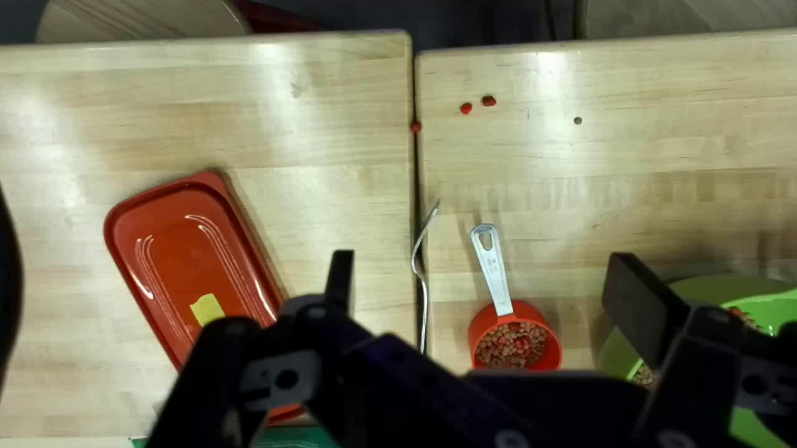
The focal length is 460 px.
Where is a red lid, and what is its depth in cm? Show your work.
Pixel: (178, 238)
Endpoints: (132, 294), (250, 236)
Apparent size = √((250 − 132)² + (294 − 236)²) = 131 px
Physical size ≈ 11.4 cm
Distance = focal length × physical size ÷ apparent size = 460 × 11.4 ÷ 131 = 40.0 cm
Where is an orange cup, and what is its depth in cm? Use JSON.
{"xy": [485, 321], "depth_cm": 37.8}
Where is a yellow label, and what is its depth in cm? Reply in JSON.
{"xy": [206, 310], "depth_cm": 38.6}
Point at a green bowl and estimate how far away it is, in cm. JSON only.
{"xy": [762, 296], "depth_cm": 29.0}
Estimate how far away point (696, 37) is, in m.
0.330
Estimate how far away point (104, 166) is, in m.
0.364
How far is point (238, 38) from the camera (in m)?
0.335
